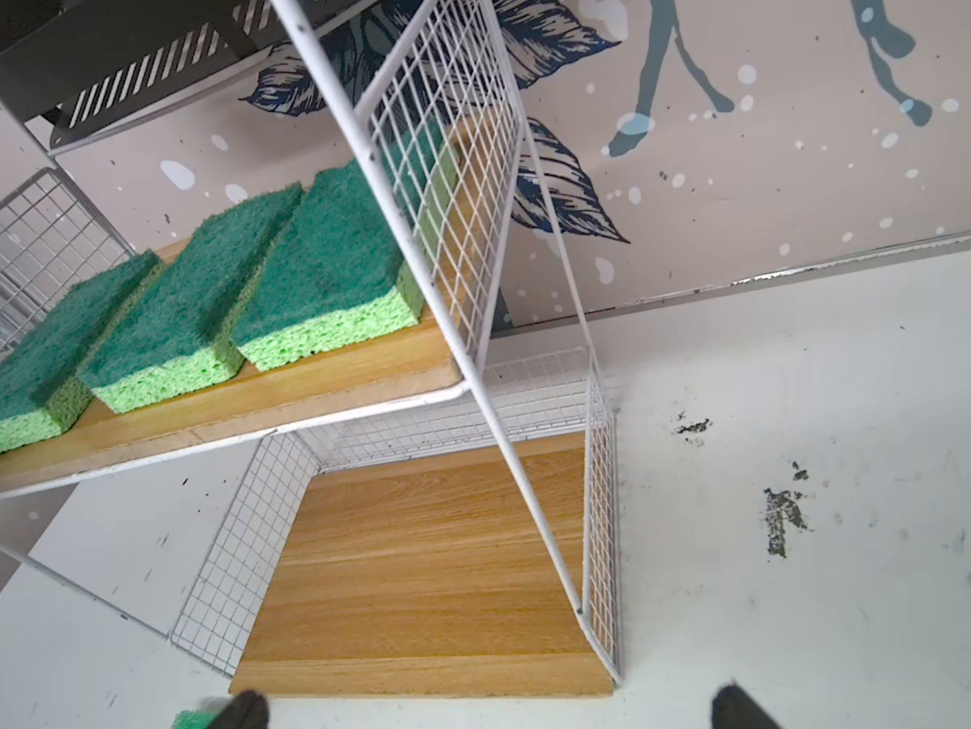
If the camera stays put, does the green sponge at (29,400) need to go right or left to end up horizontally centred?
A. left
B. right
B

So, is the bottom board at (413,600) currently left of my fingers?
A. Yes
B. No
A

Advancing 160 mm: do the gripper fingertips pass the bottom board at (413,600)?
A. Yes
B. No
B

